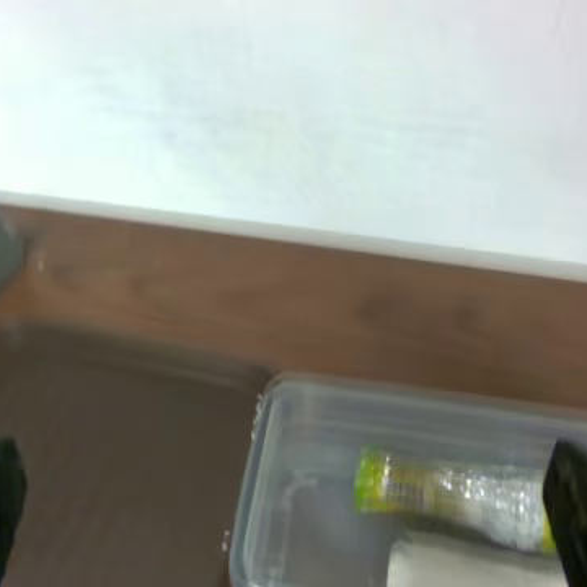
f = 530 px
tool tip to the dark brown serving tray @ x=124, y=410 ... 382 mm
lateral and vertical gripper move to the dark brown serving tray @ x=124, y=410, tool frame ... left: 131 mm, down: 207 mm
